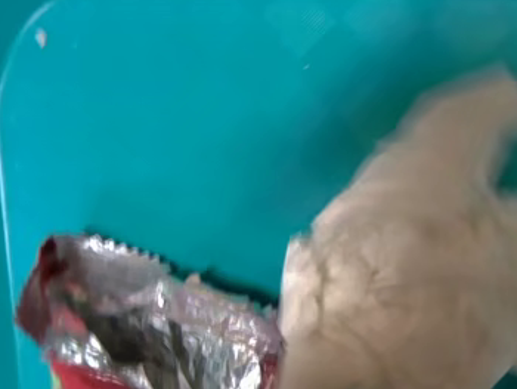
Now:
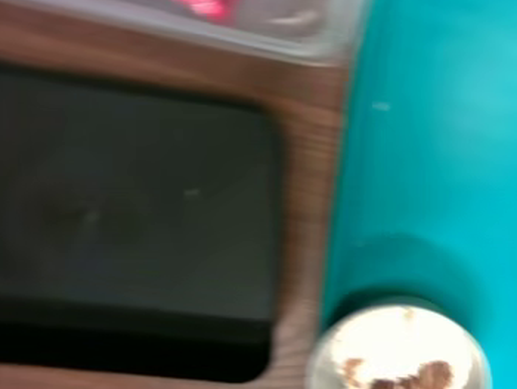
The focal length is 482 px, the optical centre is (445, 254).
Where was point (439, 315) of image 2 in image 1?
out of view
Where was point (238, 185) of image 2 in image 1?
out of view
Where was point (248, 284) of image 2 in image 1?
out of view
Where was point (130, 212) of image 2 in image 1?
out of view
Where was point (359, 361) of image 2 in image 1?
out of view
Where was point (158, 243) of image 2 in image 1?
out of view
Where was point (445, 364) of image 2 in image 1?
out of view
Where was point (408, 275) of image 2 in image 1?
out of view
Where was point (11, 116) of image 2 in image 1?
out of view
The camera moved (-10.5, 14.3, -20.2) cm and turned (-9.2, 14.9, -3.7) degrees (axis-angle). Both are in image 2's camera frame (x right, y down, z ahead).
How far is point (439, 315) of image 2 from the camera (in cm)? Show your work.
Match in image 1: out of view, so can't triangulate
Estimated depth ≈ 33.7 cm
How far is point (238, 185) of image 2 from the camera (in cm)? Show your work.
Match in image 1: out of view, so can't triangulate
Estimated depth ≈ 31.7 cm
